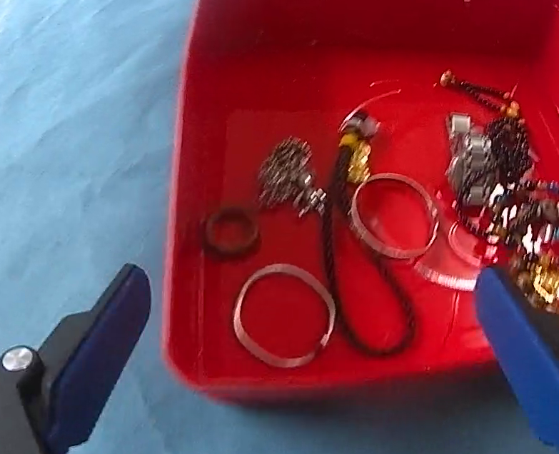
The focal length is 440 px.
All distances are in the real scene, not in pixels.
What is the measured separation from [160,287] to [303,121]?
0.409 ft

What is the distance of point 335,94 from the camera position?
262mm

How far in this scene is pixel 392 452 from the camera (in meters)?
0.175

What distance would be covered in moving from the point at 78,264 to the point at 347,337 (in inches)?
5.37

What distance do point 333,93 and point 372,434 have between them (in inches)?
7.69

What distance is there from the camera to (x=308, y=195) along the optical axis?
225mm

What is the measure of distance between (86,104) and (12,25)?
0.139 m

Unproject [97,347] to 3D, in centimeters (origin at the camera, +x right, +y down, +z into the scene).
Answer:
(-4.0, 2.7, 8.8)

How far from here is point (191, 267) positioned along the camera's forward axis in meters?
0.189

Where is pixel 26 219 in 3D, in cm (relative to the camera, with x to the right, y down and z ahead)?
(-14.2, 0.1, 21.7)

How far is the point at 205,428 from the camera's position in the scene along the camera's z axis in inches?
7.03

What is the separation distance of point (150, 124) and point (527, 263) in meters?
0.225

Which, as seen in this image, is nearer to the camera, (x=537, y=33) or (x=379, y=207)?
(x=379, y=207)

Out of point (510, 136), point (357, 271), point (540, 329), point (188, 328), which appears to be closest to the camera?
point (540, 329)

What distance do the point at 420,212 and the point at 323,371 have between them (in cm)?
9.9

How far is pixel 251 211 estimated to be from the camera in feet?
0.720

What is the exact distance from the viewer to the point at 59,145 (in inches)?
9.37

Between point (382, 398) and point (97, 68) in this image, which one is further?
point (97, 68)

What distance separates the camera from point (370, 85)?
266mm

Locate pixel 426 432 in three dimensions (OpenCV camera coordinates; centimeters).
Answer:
(6.5, 9.7, 17.9)

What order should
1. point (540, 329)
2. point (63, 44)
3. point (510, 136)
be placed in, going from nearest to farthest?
1. point (540, 329)
2. point (510, 136)
3. point (63, 44)

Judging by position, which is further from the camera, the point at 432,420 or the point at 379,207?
the point at 379,207

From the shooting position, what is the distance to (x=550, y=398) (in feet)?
0.223
